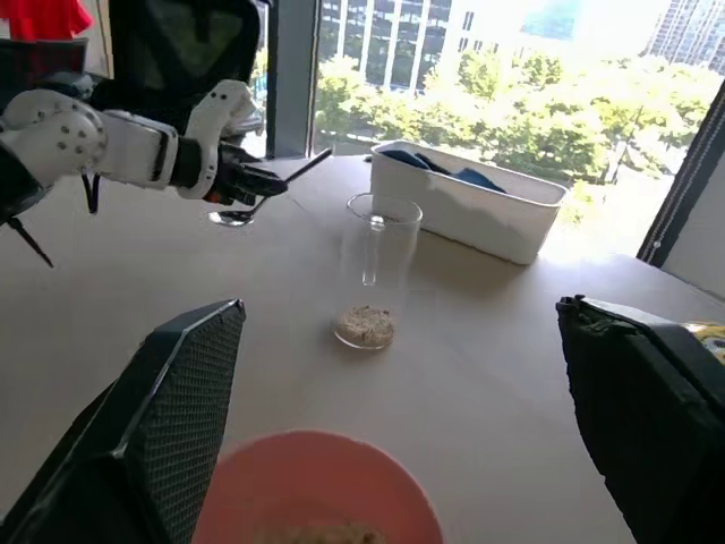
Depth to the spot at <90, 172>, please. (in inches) 14.5 inches
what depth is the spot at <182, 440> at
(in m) 0.069 meters
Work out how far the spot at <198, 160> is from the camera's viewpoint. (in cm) 41.8 centimeters
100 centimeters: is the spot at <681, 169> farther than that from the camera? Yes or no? no
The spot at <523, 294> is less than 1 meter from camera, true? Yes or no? yes
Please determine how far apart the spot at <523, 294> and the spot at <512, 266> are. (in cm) 6.6 centimeters
